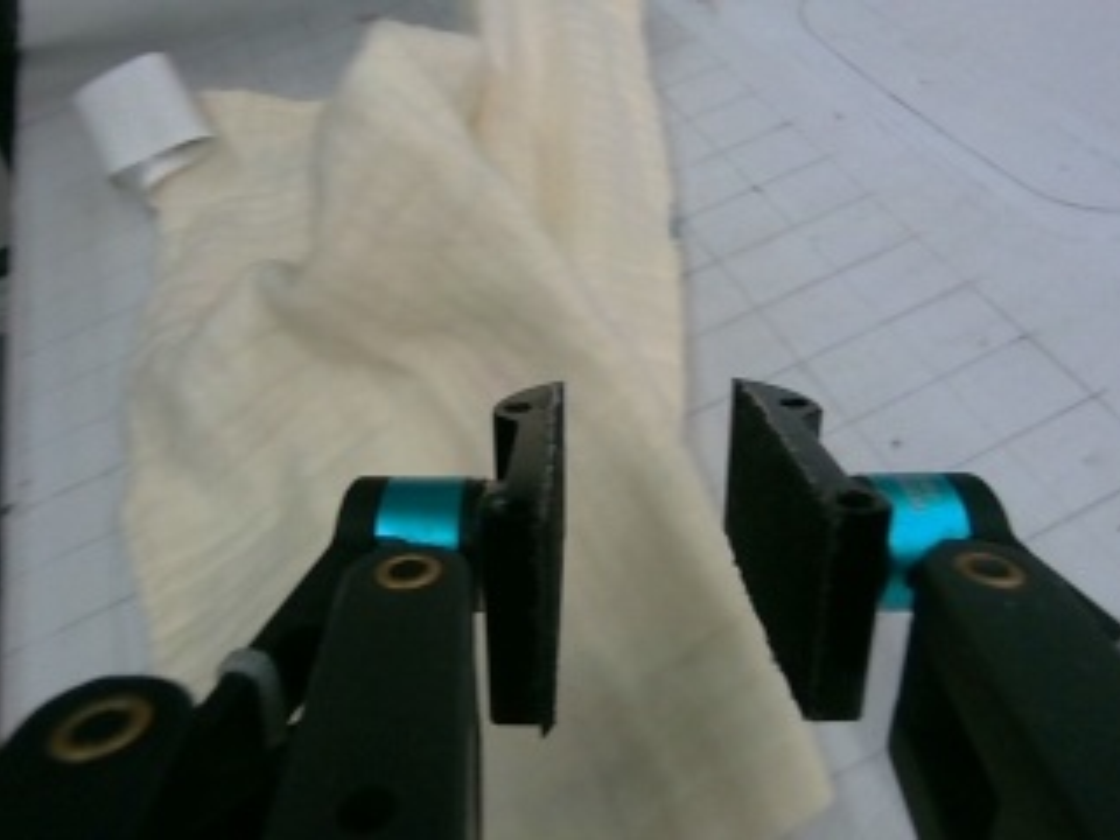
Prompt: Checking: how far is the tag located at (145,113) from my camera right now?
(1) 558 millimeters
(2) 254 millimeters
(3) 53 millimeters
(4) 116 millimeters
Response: (2) 254 millimeters

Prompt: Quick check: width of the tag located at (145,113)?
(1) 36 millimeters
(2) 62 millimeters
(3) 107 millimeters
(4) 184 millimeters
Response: (1) 36 millimeters

